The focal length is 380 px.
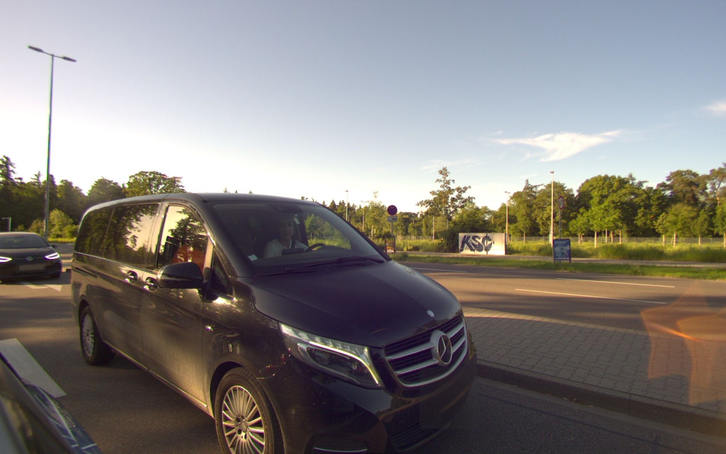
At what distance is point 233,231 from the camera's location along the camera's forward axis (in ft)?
15.9

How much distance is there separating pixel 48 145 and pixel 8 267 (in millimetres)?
15052

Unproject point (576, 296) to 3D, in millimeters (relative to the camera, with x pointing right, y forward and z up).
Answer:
(4823, 8304, -1516)

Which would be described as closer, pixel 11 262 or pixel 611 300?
pixel 611 300

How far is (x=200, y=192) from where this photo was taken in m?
3.67

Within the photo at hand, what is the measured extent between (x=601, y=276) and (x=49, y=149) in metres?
29.6

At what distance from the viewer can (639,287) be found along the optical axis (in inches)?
383

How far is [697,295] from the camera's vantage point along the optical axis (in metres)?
8.60

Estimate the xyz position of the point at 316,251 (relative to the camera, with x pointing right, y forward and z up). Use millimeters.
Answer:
(-400, 3672, -246)

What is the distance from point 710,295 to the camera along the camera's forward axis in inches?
338

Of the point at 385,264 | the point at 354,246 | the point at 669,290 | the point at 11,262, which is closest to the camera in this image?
the point at 385,264

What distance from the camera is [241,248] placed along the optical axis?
13.7ft

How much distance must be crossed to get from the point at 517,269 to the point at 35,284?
678 inches

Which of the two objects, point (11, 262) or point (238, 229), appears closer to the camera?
point (238, 229)

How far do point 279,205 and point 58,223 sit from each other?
309 feet

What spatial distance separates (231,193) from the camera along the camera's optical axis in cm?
361

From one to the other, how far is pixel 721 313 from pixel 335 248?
7317 millimetres

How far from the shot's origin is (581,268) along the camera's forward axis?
1485cm

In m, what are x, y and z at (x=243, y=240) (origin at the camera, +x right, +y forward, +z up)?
(-1.26, 4.17, -0.15)

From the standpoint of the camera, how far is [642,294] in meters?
8.66

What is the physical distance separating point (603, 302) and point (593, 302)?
0.17 meters

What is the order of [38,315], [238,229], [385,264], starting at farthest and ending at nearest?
[38,315] > [238,229] > [385,264]
